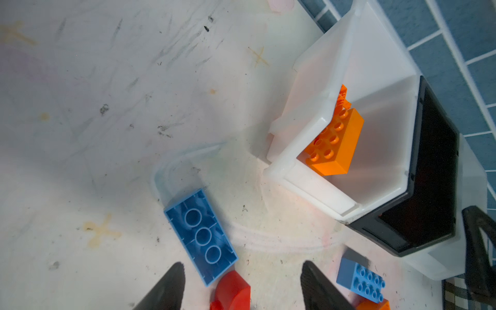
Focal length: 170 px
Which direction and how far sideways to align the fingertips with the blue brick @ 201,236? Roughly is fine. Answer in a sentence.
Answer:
Lining my fingers up with the blue brick @ 201,236 takes a sideways move of 3 cm to the left.
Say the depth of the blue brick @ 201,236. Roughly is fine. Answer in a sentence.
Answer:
The camera sees the blue brick @ 201,236 at a depth of 14 cm.
